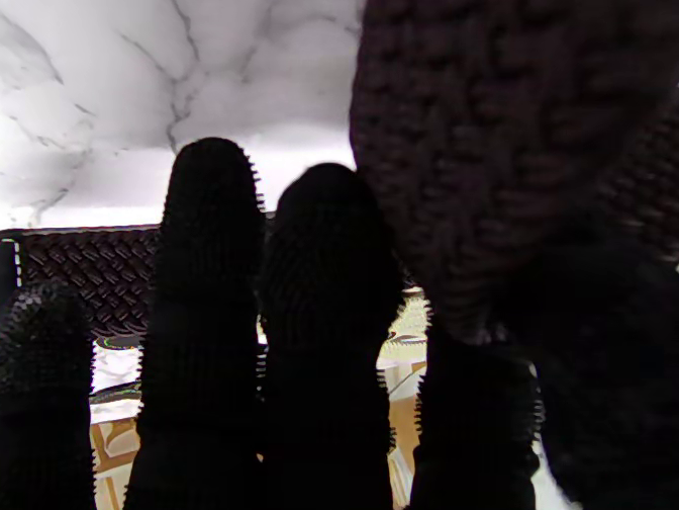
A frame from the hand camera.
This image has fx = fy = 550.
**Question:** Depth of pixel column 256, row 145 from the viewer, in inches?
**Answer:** Pixel column 256, row 145 sits about 5.9 in away.

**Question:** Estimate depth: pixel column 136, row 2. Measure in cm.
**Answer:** 9.7 cm from the camera.

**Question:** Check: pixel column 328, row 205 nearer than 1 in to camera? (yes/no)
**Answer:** No.

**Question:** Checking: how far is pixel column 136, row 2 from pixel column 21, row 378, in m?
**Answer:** Looks like 0.079 m.

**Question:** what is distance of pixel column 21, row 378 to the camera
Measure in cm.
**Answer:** Maybe 11.1 cm.

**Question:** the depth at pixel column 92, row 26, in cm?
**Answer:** 9.8 cm, roughly.

